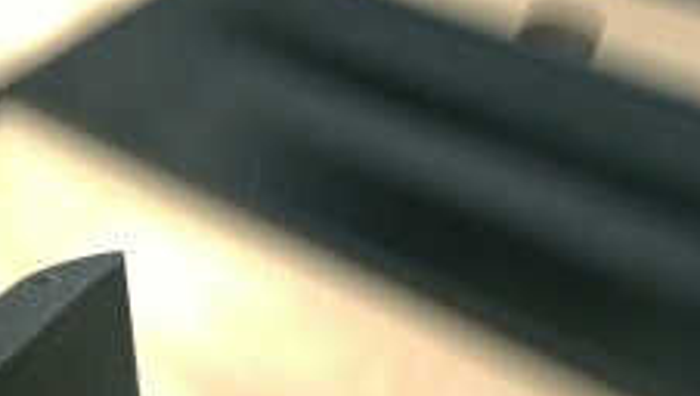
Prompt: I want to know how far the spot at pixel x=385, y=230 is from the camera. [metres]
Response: 0.322m

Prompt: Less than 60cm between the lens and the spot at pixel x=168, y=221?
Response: yes

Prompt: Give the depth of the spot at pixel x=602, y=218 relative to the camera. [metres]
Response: 0.329m

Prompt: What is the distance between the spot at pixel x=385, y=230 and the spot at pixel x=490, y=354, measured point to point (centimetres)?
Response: 7.9cm

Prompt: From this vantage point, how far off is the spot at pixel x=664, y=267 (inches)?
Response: 12.1in

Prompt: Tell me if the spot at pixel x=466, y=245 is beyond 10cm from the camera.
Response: yes

